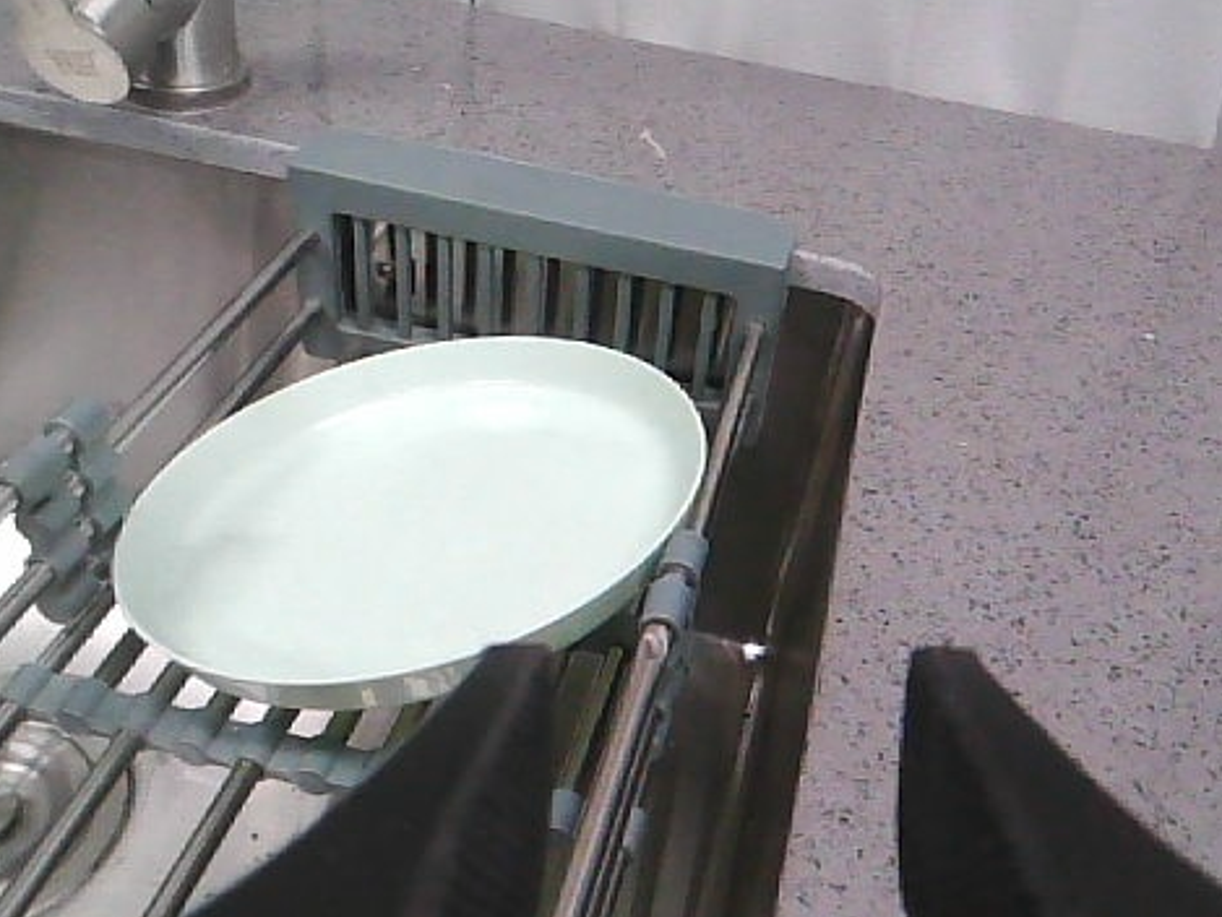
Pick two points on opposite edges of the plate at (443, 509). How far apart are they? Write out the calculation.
Actual size ≈ 17.8 cm
Edge pixels: (134, 627), (696, 413)
Apparent size = √((696 - 134)² + (627 - 413)²) = 601 px
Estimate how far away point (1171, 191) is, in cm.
57.4
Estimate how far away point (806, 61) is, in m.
0.632
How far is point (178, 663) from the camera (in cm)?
34.4
